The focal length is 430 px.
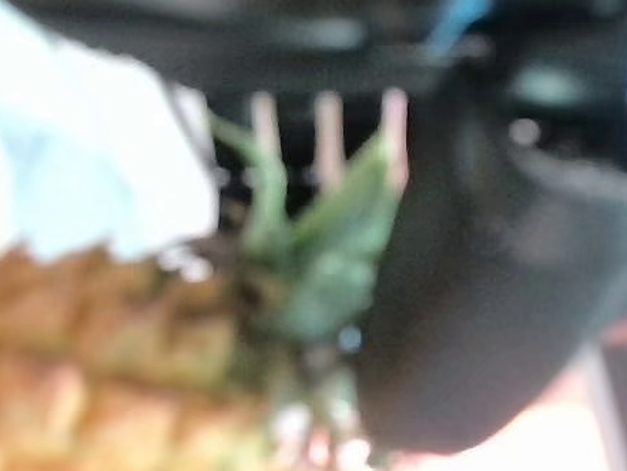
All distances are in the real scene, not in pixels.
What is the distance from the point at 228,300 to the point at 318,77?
4.06 inches

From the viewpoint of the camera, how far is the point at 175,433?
122 millimetres

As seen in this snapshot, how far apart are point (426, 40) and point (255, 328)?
11.7 centimetres

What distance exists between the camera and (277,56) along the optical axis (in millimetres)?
59

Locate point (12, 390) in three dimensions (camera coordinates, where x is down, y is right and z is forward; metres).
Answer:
(0.028, -0.055, 0.082)

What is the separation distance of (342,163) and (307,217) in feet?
0.084

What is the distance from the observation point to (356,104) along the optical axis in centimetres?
14.3

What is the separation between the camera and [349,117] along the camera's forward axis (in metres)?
0.145

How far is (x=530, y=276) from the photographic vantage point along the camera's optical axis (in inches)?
2.24

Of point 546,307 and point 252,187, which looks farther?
point 252,187

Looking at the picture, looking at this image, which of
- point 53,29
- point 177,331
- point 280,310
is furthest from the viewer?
point 280,310

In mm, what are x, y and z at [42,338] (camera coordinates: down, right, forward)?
(18, -47, 77)

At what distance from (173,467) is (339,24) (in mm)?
121

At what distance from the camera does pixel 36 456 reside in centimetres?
10.6

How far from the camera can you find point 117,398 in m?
0.079

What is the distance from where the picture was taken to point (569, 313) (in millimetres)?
73

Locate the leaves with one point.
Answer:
(314, 250)

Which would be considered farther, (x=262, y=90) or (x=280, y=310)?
(x=280, y=310)
